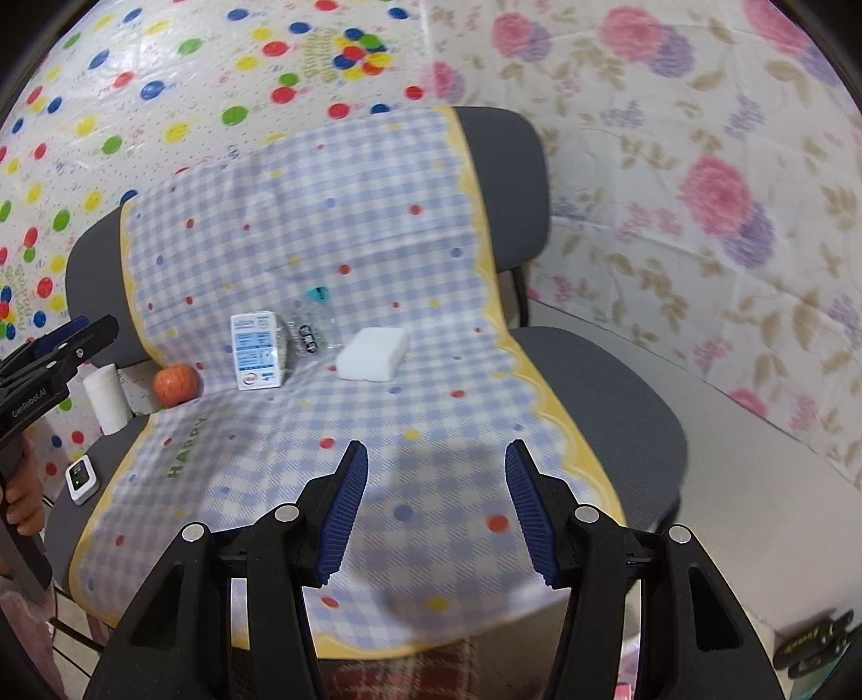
Query: After spinning the image half a turn, is the chair seat at pixel column 635, row 436 on the left-hand side?
Result: Yes
Query: Would the lens need a shorter focus distance for the white sponge at pixel column 372, row 356 than for the chair seat at pixel column 635, row 436?
Result: No
Query: Is it true that the white sponge at pixel column 372, row 356 is closer to the camera than the chair seat at pixel column 635, row 436?
Result: No
Query: If the arm must approach the chair seat at pixel column 635, row 436 from the side without crossing over the white sponge at pixel column 372, row 356 in the image, should it come from the left or right?
Result: Right
